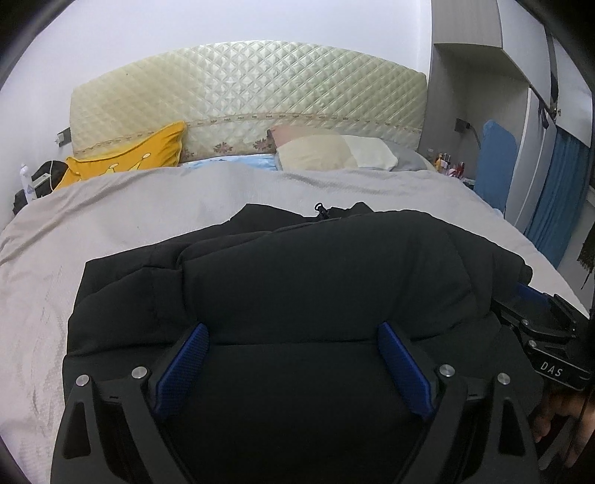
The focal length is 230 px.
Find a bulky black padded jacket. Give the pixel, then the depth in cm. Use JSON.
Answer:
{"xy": [298, 276], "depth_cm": 12.4}

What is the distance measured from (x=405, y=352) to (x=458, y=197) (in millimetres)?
718

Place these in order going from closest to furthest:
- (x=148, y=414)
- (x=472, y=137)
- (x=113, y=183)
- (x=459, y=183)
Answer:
(x=148, y=414)
(x=113, y=183)
(x=459, y=183)
(x=472, y=137)

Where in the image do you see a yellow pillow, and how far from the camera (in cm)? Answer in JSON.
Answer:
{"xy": [130, 156], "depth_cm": 59.8}

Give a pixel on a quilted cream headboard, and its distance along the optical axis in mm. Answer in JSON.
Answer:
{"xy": [242, 97], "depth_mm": 725}

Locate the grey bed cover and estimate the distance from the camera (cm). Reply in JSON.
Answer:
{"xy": [149, 209], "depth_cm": 40.2}

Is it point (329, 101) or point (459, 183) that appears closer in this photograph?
point (459, 183)

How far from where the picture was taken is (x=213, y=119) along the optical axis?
74.8 centimetres

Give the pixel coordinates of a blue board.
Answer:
(495, 164)

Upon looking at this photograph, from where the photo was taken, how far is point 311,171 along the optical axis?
0.581 meters

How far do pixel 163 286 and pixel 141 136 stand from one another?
944 mm

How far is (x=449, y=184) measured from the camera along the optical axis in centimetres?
63.2

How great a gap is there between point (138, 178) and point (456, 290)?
0.718 m

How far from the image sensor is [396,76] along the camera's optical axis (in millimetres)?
728

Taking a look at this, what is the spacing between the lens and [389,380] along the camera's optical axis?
0.093 meters

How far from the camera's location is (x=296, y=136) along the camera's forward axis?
730 millimetres

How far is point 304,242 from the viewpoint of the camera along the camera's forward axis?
5.08 inches

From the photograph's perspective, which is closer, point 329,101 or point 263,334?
point 263,334

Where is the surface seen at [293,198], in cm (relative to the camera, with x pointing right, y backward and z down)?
(0.0, -45.6, -12.3)

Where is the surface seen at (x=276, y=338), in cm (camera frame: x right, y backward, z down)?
(-1.0, -12.2, 4.4)

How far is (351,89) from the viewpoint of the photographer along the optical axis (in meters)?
0.758

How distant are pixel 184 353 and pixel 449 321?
15.3 cm
